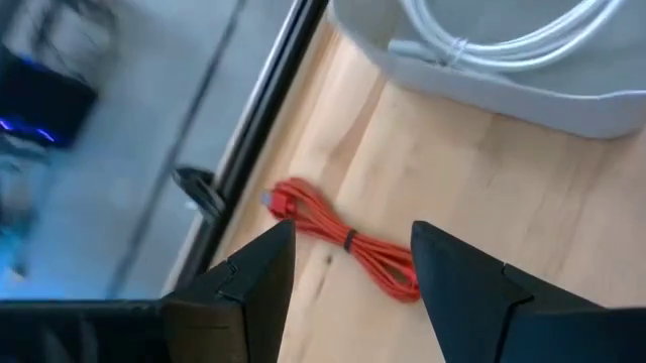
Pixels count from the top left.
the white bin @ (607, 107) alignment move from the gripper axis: right by 13.1cm; up by 3.7cm
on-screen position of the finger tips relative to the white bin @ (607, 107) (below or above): below
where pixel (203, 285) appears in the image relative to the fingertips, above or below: below
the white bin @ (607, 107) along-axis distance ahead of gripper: 7.0cm
